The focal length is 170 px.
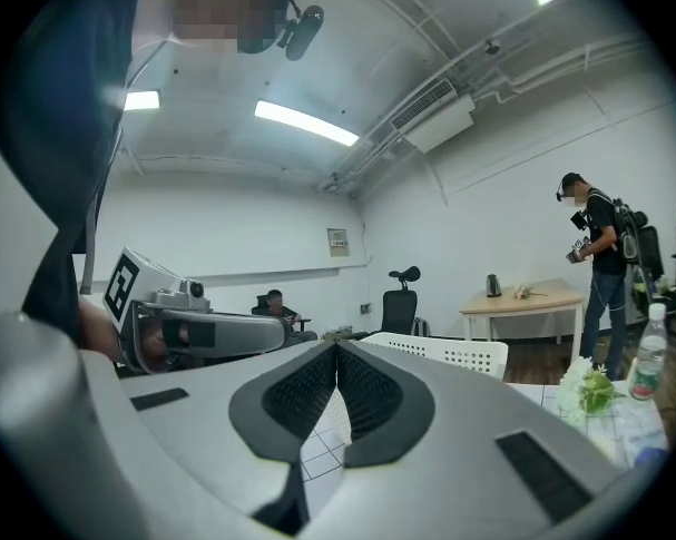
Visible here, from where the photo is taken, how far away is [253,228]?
247.4cm

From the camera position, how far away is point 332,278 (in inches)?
123.63

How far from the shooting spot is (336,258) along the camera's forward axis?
126.24 inches

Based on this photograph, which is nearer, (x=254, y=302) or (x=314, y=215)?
(x=254, y=302)

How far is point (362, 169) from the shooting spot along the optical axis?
271.5 centimetres

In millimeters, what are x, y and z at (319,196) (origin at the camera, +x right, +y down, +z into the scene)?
(-381, -1481, 3215)

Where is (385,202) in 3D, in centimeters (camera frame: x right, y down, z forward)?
(92.2, -129.7, 303.3)

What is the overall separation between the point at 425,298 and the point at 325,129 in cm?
275.1

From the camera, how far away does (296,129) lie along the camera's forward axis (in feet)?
6.263

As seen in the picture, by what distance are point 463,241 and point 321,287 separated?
236.3 centimetres

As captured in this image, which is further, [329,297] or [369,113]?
[329,297]

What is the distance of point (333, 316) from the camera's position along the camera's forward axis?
301.6 cm

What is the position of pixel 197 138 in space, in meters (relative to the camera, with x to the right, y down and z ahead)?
(-1.969, -1.815, 1.553)

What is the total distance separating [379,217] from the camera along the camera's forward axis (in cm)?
322.1

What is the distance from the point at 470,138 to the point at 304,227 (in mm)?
2995

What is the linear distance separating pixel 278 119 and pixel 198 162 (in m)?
1.659

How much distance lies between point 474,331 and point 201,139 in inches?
183.82

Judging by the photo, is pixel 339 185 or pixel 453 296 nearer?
pixel 453 296

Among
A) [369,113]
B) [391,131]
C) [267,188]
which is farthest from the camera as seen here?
[267,188]

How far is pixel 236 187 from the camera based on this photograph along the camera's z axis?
94.01 inches

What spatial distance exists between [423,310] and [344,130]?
2.796 m

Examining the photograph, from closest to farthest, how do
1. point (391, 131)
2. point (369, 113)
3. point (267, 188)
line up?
point (369, 113)
point (391, 131)
point (267, 188)

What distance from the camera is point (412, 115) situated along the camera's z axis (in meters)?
1.458
